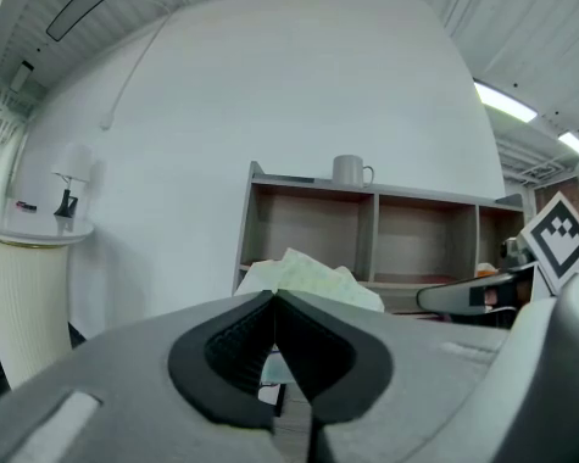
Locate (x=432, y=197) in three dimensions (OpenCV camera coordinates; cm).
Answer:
(36.1, -7.3, 39.8)

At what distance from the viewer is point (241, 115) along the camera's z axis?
1.942ft

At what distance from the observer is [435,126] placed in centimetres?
51.9

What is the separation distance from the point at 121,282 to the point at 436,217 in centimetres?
123.4

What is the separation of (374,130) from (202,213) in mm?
662

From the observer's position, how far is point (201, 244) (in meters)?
0.591

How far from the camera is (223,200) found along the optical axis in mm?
588

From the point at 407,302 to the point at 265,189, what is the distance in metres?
0.558

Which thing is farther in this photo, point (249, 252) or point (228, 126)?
point (228, 126)

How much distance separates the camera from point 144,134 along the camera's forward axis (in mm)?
639

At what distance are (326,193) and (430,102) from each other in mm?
620

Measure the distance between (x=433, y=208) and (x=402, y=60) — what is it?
68.1 cm

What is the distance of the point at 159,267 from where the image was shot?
23.82 inches

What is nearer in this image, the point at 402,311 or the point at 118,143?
the point at 402,311

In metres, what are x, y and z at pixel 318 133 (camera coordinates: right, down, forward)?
(0.103, -0.329, 0.562)

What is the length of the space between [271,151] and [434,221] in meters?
0.588

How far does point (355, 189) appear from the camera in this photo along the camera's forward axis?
1.364ft

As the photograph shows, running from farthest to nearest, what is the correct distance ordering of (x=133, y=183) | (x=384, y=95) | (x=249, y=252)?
1. (x=133, y=183)
2. (x=384, y=95)
3. (x=249, y=252)

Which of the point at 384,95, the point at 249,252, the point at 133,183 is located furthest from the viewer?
the point at 133,183

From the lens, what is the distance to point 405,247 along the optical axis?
52.5 cm

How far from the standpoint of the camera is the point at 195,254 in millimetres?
592

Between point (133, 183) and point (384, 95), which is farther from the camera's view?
point (133, 183)

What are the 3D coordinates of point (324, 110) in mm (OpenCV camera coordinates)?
(132, -427, 562)
